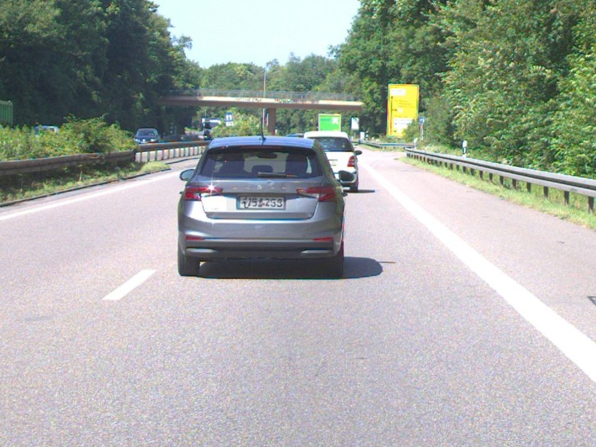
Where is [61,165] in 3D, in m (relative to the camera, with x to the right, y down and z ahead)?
(-5.82, -1.42, 52.38)

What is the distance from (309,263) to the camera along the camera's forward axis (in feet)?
66.6

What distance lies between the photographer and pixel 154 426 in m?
11.0

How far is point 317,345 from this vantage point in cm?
1518

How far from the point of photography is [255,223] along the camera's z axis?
20290 mm

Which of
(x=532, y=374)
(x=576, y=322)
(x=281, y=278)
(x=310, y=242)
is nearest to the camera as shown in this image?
(x=532, y=374)

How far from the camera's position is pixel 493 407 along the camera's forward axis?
11.9m

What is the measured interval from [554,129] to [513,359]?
1698 inches

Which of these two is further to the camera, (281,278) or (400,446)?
(281,278)

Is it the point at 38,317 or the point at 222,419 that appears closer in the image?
the point at 222,419

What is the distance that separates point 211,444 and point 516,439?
154 cm

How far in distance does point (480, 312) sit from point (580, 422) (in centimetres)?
700

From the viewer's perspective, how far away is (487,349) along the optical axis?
14.9 m

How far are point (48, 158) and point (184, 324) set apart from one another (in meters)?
33.7

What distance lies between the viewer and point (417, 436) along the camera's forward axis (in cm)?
1065

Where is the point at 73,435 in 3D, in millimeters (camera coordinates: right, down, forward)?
(-1125, 1056, 10726)

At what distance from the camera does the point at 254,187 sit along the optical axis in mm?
20273

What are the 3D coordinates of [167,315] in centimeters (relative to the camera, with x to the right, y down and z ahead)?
(-106, 74, 1729)

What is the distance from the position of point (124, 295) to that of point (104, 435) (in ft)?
28.9

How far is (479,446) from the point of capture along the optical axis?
1042 centimetres

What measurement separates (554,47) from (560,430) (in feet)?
152

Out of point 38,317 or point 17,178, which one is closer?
point 38,317

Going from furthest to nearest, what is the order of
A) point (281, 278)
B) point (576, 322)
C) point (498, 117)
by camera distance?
1. point (498, 117)
2. point (281, 278)
3. point (576, 322)
